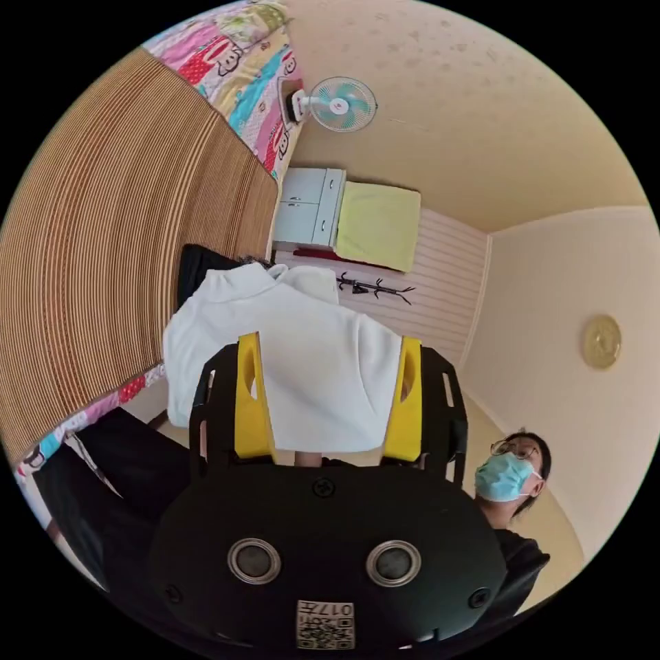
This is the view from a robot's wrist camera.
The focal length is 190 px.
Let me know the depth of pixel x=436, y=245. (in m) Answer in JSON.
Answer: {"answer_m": 2.36}
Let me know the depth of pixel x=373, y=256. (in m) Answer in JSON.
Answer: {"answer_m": 2.14}
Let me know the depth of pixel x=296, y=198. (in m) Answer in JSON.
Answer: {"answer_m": 1.86}
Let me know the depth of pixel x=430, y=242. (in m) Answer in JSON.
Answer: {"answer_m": 2.36}
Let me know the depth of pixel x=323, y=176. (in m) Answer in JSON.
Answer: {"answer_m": 1.76}
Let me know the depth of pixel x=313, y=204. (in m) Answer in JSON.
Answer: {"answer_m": 1.86}
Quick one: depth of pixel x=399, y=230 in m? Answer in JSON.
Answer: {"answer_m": 2.03}
